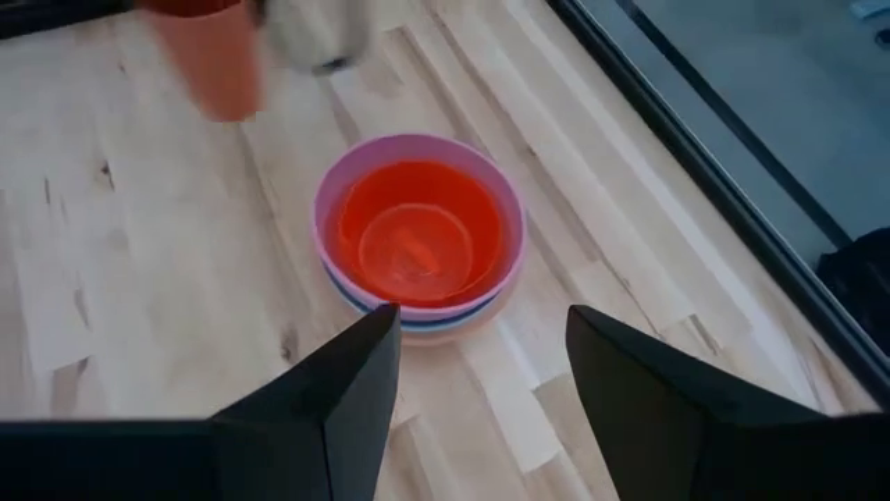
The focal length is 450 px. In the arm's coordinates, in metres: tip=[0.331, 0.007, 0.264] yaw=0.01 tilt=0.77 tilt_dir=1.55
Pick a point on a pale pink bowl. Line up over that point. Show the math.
Pale pink bowl: at (384, 150)
Where the gripper would land: (444, 412)
Gap right in the picture ≈ -0.051 m
Gap up in the picture ≈ 0.185 m
Picture right, in the arm's axes = (cos(yaw), sin(yaw)) = (cos(0.01), sin(0.01)) = (1.000, 0.010)
Picture up, in the arm's axes = (-sin(yaw), cos(yaw)) = (-0.010, 1.000)
Move = gap right · picture right + gap up · picture up = -0.051 · (1.000, 0.010) + 0.185 · (-0.010, 1.000) = (-0.053, 0.184) m
Target = tip + move = (0.331, 0.007) + (-0.053, 0.184) = (0.278, 0.191) m
Length of the move = √((-0.053)² + 0.184²) = 0.191 m
Already lined up (within 0.02 m)? 0.191 ≥ 0.02, so no
